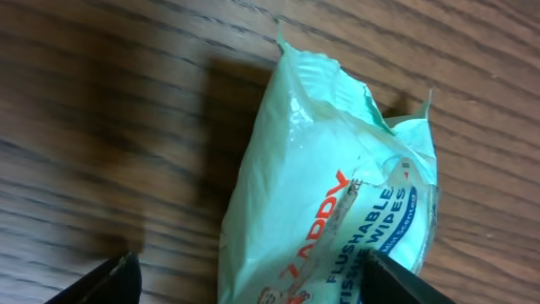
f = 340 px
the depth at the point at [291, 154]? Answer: 2.9 inches
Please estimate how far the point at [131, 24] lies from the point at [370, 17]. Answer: 3.0 inches
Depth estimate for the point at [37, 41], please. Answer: 3.2 inches
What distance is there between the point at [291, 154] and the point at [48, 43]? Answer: 2.7 inches
